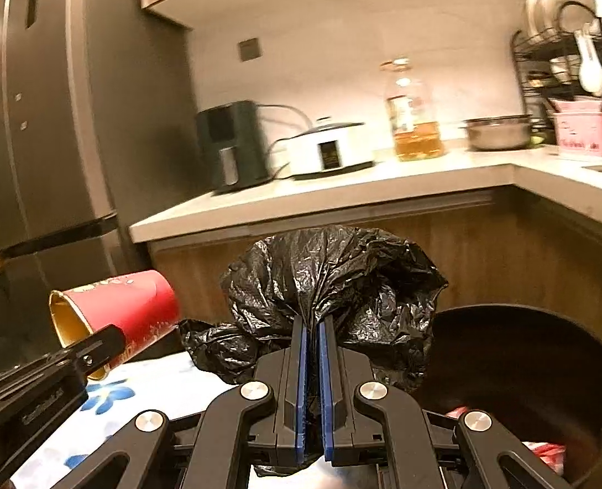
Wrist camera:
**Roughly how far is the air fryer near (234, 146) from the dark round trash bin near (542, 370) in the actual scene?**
Approx. 104.6 cm.

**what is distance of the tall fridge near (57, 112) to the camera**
Approx. 66.8 cm.

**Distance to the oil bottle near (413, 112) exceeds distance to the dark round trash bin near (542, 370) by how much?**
Approx. 69.8 cm.

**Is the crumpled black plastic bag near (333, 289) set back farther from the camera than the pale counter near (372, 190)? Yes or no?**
No.

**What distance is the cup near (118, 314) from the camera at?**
Approx. 19.0 cm.

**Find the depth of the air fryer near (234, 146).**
Approx. 107.5 cm.

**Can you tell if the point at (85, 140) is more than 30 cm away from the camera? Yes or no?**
Yes.

